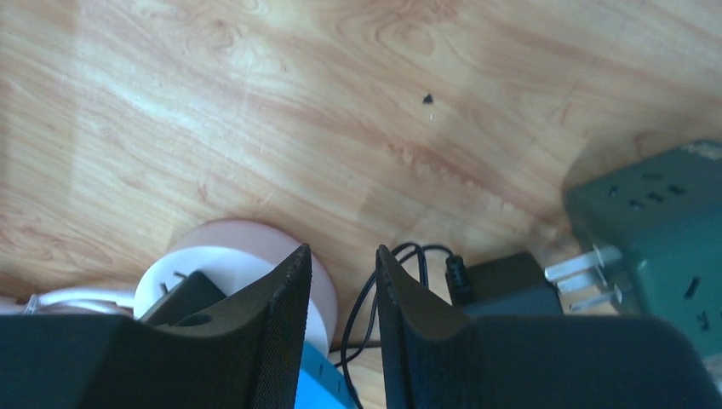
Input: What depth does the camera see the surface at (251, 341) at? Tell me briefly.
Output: That's 63 millimeters.
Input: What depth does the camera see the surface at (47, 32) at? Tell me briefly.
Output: That's 166 millimeters.
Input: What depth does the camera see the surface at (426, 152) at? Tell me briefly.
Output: That's 166 millimeters.
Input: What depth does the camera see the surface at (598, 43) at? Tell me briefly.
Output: That's 142 millimeters.
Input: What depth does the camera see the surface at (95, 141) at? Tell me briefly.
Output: That's 183 millimeters.
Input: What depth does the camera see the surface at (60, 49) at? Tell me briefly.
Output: That's 168 millimeters.
